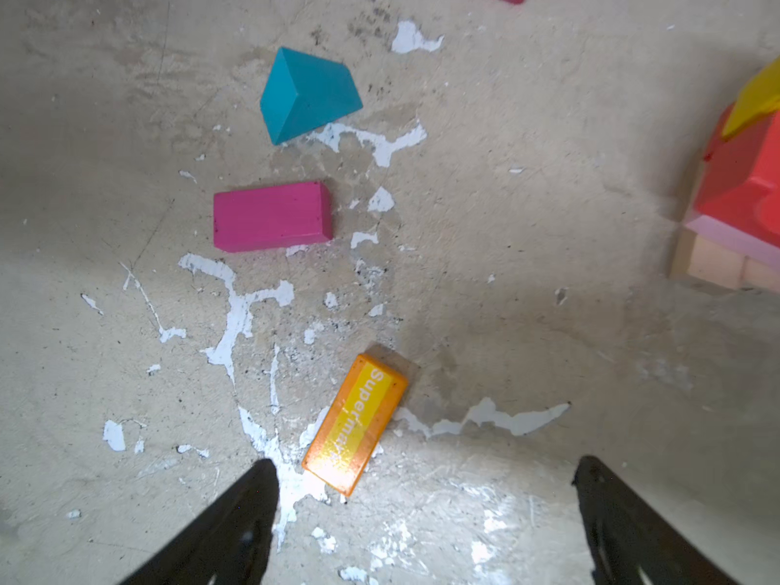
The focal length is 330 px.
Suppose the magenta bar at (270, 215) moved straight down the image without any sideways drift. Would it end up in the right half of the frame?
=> no
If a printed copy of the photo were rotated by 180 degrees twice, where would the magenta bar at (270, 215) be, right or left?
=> left
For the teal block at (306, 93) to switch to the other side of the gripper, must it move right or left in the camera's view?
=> right
